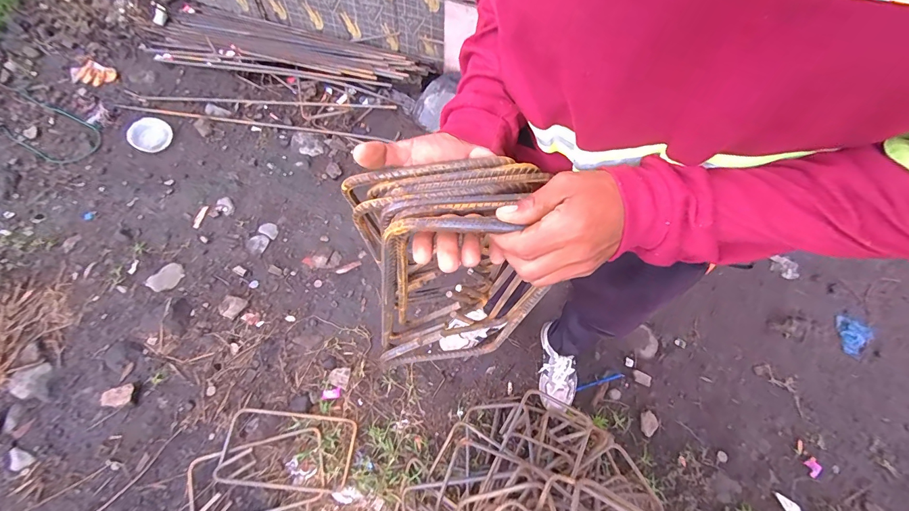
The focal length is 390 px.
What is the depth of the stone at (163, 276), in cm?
123.4
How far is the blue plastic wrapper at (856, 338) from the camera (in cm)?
128.7
